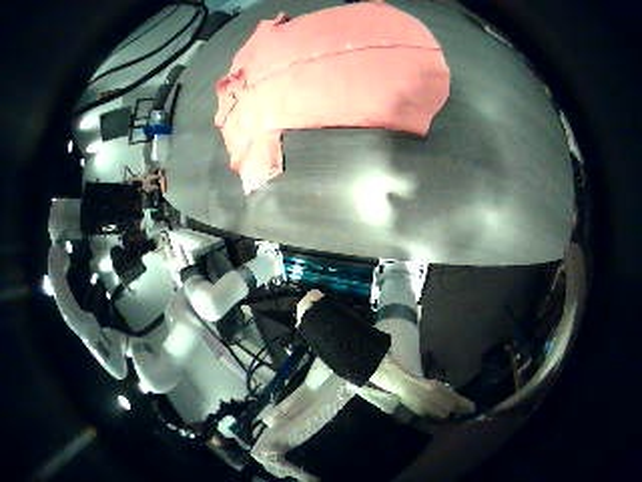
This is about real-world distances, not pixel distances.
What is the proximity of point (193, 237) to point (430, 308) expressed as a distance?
2.719m

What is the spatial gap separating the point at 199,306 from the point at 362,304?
0.486m

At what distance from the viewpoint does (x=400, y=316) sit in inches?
9.38

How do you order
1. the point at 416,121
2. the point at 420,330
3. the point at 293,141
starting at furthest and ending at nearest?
1. the point at 420,330
2. the point at 293,141
3. the point at 416,121

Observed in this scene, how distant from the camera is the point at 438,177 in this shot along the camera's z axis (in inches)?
7.97

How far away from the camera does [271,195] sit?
376 mm

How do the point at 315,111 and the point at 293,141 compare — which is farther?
the point at 293,141

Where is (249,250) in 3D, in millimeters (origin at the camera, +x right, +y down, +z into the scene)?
(-796, 157, 1739)

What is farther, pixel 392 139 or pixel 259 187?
pixel 259 187

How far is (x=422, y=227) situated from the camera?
9.52 inches

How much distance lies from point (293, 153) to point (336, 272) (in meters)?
0.356

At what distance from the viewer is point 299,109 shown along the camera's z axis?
0.264 m

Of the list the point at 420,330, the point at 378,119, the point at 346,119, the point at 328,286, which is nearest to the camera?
the point at 378,119

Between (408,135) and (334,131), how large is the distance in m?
0.139

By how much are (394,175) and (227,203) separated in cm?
50.4

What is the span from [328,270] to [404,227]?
0.286m

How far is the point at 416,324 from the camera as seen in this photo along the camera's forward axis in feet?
0.741

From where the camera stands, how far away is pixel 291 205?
35.8cm

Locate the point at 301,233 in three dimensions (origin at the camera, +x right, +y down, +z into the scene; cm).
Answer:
(-3.4, -0.8, 37.1)

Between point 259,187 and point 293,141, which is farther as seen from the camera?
point 259,187

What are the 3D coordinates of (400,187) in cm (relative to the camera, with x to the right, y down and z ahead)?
(15.0, -8.8, 24.0)

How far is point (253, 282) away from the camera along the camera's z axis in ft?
1.498

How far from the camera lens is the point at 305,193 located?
1.085 ft
